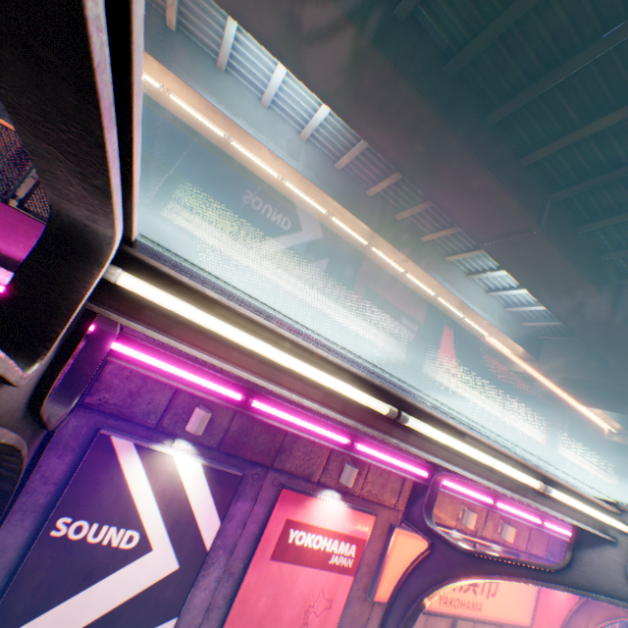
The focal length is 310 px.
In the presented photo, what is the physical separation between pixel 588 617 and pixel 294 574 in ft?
30.0

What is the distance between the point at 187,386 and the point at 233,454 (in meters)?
2.09

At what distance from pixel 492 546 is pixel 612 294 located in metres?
10.0

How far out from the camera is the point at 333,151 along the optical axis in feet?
40.9

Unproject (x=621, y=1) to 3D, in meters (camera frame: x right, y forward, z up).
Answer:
(6.00, 6.12, 6.10)

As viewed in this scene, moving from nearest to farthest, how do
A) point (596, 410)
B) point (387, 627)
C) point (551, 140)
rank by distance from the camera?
point (387, 627) < point (551, 140) < point (596, 410)

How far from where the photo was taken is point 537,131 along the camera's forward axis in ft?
28.4

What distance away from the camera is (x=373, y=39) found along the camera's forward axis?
7.05 m

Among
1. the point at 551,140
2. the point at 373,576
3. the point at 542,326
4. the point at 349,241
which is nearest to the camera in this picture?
the point at 373,576

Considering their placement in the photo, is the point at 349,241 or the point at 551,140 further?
the point at 349,241

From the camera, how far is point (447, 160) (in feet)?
29.0

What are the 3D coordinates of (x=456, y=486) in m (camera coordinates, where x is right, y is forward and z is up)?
(3.34, 7.34, -4.03)

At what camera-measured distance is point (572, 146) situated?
28.5 ft

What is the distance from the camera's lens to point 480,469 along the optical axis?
134 inches

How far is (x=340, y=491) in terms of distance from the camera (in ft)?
23.6

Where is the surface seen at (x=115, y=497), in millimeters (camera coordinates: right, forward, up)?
(-3251, 5137, -2994)

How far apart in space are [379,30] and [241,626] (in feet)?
41.9

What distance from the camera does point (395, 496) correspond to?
25.8 feet

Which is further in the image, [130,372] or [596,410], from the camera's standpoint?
[596,410]

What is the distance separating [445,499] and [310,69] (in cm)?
1202

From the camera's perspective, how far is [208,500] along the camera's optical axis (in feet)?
19.0

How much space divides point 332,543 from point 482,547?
5.51 metres

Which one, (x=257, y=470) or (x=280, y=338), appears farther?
(x=257, y=470)
